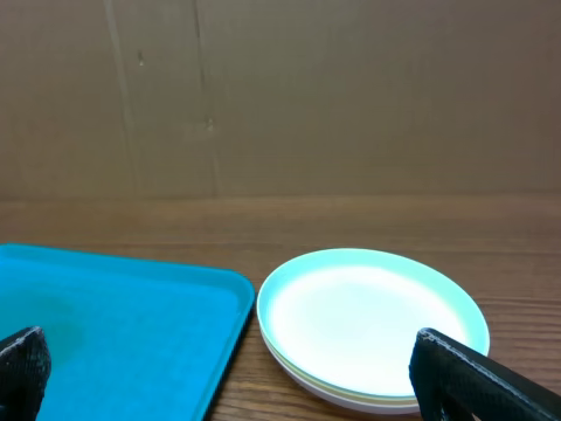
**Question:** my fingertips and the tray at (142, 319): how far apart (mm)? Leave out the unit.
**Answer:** 311

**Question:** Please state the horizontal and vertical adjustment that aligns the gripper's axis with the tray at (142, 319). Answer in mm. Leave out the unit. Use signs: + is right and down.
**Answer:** [-89, 190]

